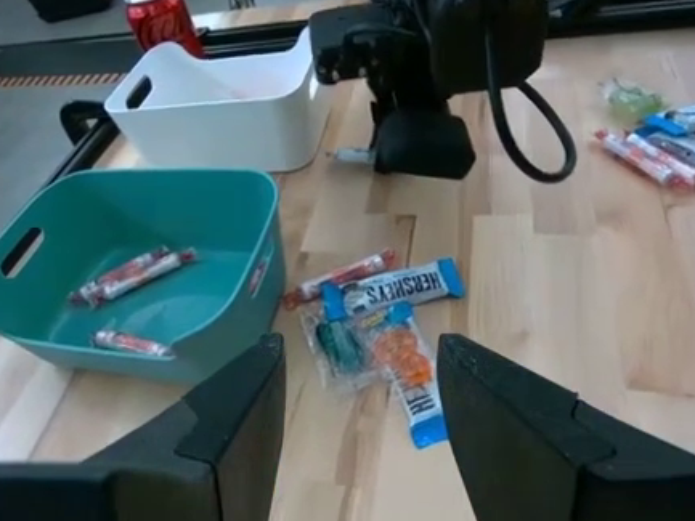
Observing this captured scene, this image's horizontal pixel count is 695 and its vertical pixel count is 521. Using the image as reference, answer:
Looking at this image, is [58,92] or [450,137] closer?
[450,137]

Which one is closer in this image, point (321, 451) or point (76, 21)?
point (321, 451)

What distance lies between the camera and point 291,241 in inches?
16.66

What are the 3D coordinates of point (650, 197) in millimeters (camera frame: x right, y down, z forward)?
(221, -46, 393)

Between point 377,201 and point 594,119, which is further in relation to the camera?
point 594,119

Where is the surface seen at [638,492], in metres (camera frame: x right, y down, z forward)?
(0.028, 0.022, 0.051)

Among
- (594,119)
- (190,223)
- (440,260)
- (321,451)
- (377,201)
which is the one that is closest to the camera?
(321,451)

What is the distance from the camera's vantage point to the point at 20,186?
83.83 inches

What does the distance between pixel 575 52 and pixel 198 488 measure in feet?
1.972

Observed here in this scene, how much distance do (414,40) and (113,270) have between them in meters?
0.287

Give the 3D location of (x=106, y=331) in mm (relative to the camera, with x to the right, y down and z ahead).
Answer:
(-182, 53, 380)

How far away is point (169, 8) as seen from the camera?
543 mm

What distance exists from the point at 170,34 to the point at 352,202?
0.298 meters

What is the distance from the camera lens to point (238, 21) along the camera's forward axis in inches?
28.86

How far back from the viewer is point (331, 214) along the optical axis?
437 millimetres

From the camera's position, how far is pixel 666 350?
0.310m

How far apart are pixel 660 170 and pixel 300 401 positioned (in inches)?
12.28

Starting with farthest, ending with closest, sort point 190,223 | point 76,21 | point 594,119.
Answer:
point 76,21 → point 594,119 → point 190,223

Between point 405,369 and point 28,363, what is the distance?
0.928 ft

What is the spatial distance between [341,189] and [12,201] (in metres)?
2.142

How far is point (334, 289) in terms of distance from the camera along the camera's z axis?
0.364m

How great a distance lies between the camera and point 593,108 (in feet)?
1.570

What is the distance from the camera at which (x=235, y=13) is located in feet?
2.513
